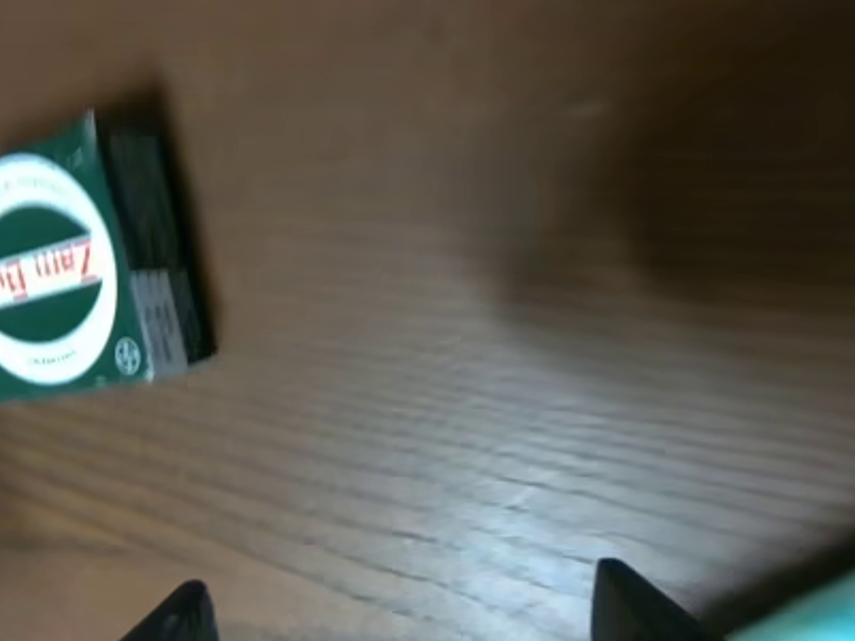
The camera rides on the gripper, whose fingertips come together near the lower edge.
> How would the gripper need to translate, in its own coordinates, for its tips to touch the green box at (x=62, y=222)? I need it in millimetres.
79 left, 37 up, 95 forward
